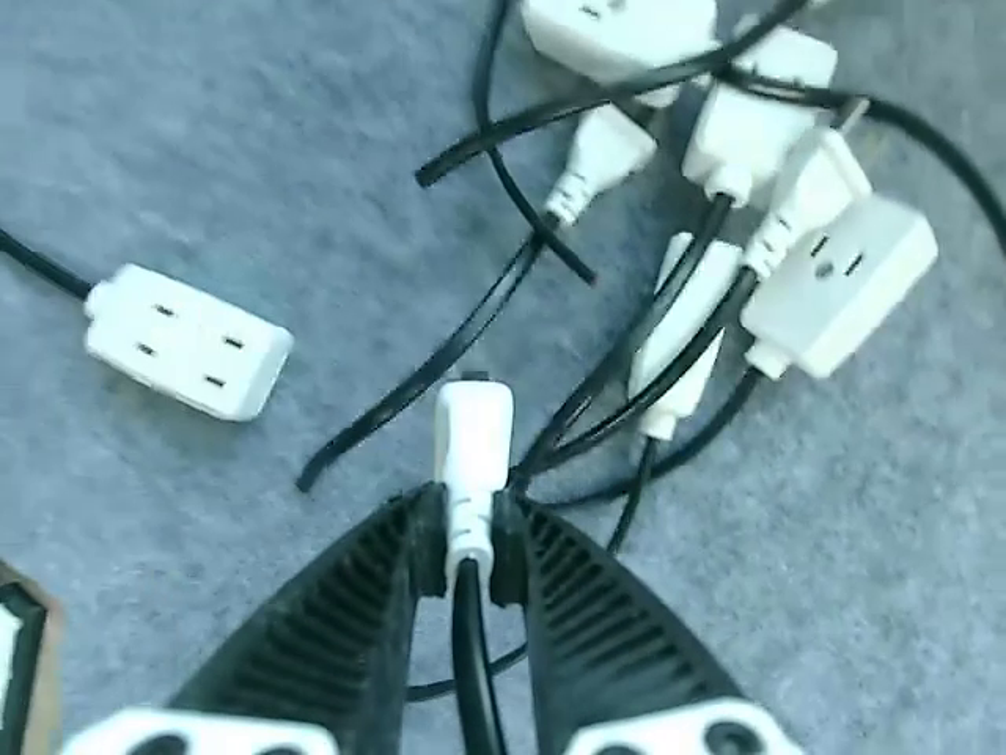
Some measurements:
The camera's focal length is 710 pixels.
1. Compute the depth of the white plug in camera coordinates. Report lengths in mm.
134
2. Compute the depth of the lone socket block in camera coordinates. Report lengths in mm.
202
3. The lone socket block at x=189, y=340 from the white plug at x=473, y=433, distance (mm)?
111
